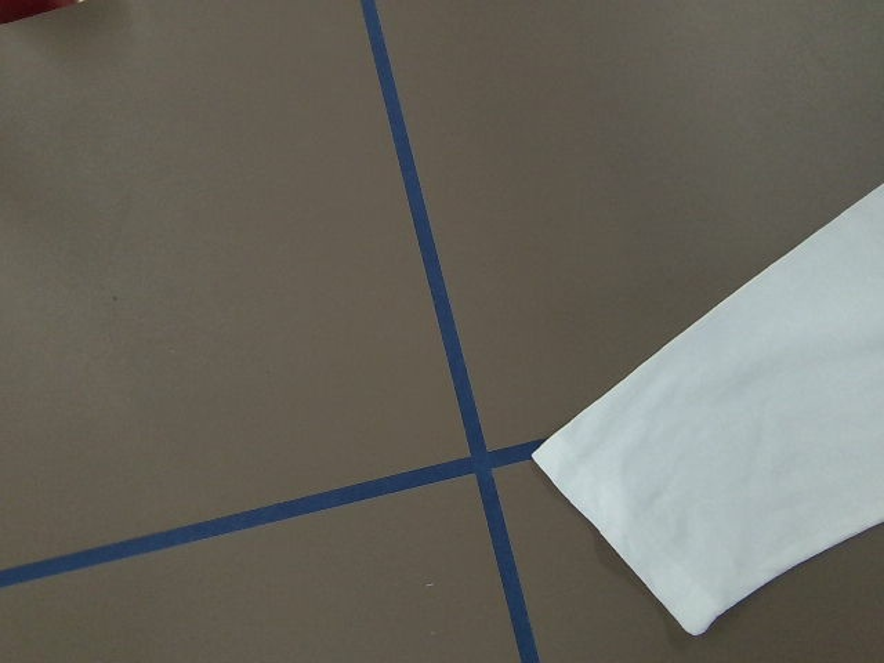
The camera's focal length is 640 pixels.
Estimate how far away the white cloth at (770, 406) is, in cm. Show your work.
Actual size ≈ 14.4 cm
Opposite edges: (704, 317), (863, 529)
Apparent size = sqrt((863 - 704)^2 + (529 - 317)^2) = 265 px
Depth = focal length * actual size / apparent size = 640 * 14.4 / 265 = 34.8 cm
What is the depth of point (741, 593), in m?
0.349
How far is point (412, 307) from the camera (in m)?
0.403
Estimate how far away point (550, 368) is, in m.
0.388
